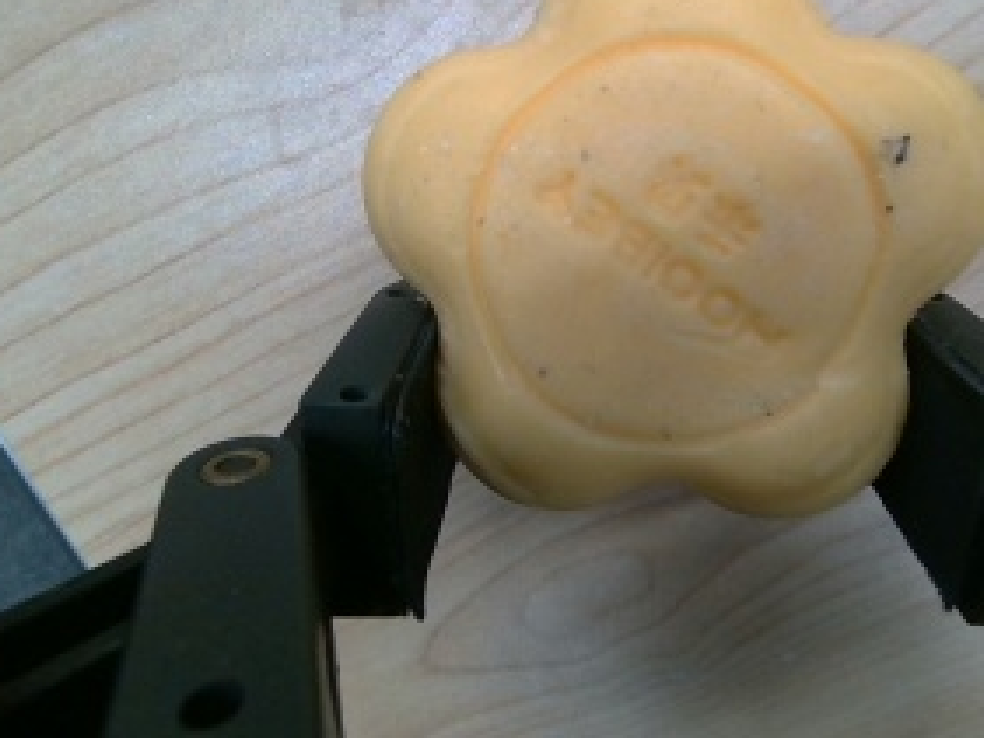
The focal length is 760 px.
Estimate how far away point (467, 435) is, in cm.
8.1
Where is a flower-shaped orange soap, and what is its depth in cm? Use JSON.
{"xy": [684, 215], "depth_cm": 7.0}
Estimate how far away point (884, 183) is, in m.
0.07
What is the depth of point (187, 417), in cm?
12.8
